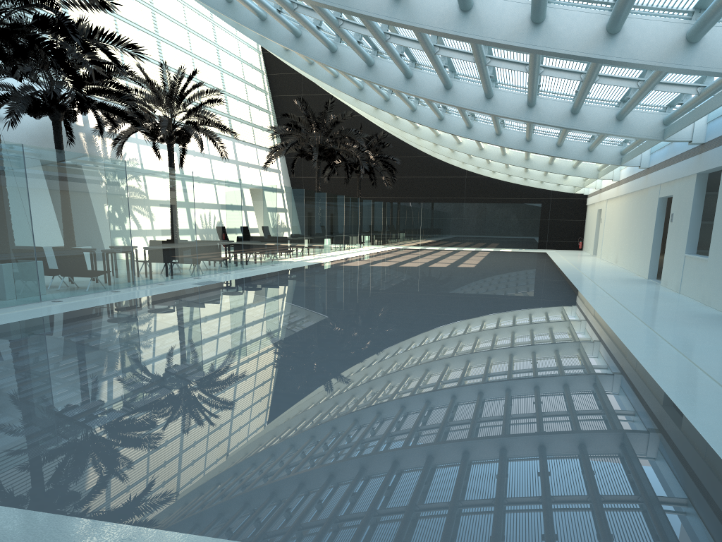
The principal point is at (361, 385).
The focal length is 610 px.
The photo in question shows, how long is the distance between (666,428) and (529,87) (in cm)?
941

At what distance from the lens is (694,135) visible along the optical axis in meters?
13.0

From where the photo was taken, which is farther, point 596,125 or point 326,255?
point 326,255

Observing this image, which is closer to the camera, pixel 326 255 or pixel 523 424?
pixel 523 424

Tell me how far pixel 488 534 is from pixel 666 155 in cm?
1684

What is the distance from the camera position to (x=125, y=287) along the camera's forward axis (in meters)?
13.3

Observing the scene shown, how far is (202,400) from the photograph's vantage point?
5357mm

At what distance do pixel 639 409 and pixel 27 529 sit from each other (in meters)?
4.67

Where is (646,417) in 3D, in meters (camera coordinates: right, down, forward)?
(2.36, 0.26, 5.09)

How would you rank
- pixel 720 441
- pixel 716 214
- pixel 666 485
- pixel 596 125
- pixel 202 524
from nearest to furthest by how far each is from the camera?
pixel 202 524 → pixel 666 485 → pixel 720 441 → pixel 716 214 → pixel 596 125

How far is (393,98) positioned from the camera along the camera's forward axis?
791 inches

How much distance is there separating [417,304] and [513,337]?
3.56 m

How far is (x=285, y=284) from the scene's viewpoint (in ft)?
49.4

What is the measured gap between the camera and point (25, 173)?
409 inches

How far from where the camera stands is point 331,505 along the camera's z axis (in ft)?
11.2

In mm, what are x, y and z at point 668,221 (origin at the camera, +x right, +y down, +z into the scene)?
(17295, -9203, 34623)

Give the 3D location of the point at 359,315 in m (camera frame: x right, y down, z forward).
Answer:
(-0.02, -1.19, 10.39)

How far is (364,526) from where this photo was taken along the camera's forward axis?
10.5ft

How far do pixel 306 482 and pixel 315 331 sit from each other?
5264 millimetres

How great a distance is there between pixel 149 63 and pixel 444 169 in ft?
60.5

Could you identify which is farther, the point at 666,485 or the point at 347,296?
the point at 347,296

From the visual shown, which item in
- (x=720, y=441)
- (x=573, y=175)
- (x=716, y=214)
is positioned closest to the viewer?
(x=720, y=441)

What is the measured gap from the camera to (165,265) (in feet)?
48.4
